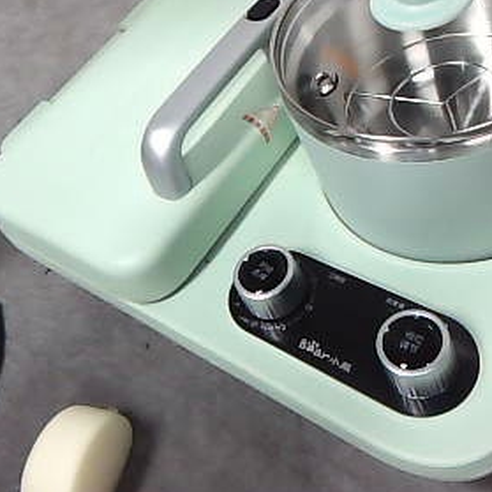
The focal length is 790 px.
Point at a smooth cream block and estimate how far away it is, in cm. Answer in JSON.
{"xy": [78, 455], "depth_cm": 40.2}
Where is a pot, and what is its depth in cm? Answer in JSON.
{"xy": [450, 71], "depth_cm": 38.2}
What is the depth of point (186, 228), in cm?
42.5
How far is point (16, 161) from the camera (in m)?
0.50
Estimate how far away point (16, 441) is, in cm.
46.7
